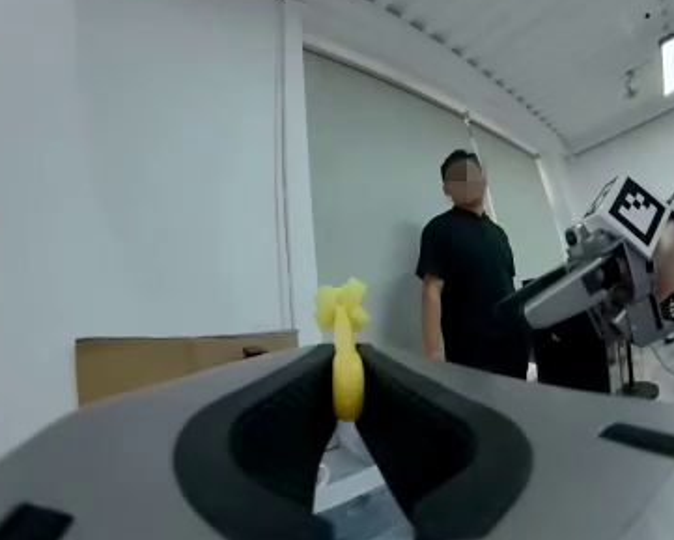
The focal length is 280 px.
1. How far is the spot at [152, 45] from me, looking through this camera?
That's 75.2 cm.
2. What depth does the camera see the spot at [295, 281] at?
That's 92.5 cm.
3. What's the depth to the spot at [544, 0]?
124.4 cm.
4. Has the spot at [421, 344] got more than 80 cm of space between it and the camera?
Yep
